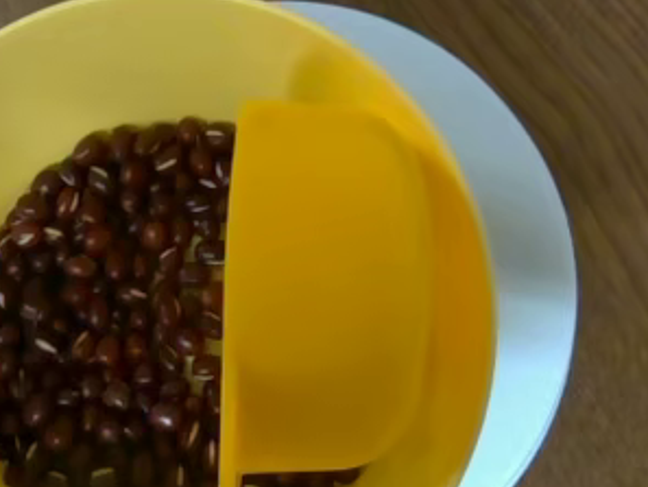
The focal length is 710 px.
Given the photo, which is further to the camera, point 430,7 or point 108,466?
point 430,7

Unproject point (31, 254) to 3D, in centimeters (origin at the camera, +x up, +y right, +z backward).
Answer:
(-0.2, -6.4, -14.9)

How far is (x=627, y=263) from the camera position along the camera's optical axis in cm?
20.8

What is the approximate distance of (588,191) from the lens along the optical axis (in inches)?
8.38

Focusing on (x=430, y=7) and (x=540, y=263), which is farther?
(x=430, y=7)

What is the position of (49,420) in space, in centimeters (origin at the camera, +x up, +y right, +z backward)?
(-3.7, -5.7, -14.0)

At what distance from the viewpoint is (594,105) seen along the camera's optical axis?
219 mm

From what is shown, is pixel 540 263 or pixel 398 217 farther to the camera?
pixel 540 263

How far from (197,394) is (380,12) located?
0.14 meters

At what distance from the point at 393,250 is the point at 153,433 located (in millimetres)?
65

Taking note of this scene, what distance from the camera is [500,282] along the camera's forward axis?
0.549ft

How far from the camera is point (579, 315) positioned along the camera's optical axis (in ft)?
0.67

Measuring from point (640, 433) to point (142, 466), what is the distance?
0.445ft

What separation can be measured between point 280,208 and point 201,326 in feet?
0.14

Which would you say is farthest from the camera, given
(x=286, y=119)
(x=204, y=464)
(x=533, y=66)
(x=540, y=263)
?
(x=533, y=66)

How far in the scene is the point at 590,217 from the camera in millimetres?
211

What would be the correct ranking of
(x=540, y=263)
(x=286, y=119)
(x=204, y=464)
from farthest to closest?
1. (x=540, y=263)
2. (x=204, y=464)
3. (x=286, y=119)

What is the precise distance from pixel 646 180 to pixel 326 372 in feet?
0.46

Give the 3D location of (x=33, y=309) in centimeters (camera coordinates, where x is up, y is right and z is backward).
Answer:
(-1.4, -6.2, -14.4)

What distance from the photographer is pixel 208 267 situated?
0.494 ft

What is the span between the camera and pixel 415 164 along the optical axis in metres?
0.12

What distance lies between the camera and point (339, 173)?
0.12 m
